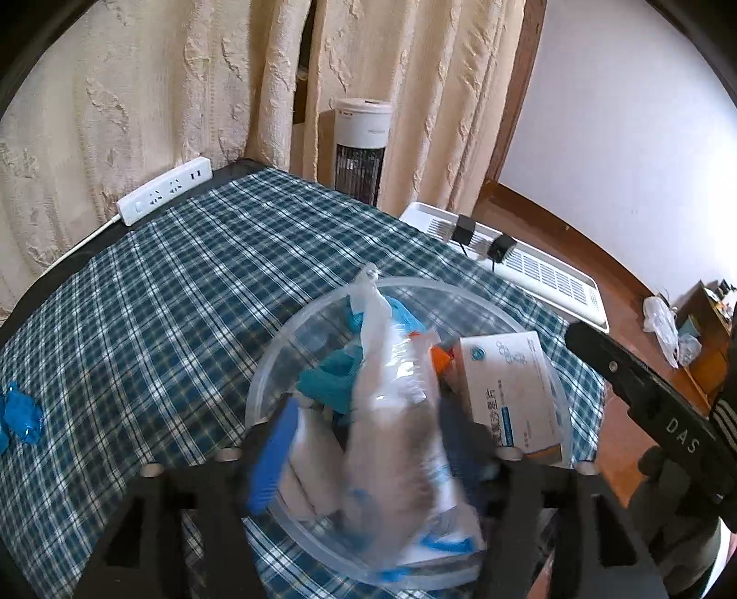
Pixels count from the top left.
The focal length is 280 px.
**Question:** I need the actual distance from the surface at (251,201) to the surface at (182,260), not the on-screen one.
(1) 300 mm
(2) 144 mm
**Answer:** (2) 144 mm

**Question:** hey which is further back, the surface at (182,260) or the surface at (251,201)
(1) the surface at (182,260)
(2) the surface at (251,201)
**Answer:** (2) the surface at (251,201)

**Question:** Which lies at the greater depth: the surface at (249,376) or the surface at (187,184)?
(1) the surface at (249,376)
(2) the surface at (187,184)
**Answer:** (2) the surface at (187,184)

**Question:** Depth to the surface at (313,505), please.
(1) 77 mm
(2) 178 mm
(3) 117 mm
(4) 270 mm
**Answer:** (3) 117 mm

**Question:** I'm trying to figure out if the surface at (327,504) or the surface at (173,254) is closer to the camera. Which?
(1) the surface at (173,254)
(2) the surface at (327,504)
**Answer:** (2) the surface at (327,504)

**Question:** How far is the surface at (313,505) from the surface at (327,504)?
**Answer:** 7 mm.

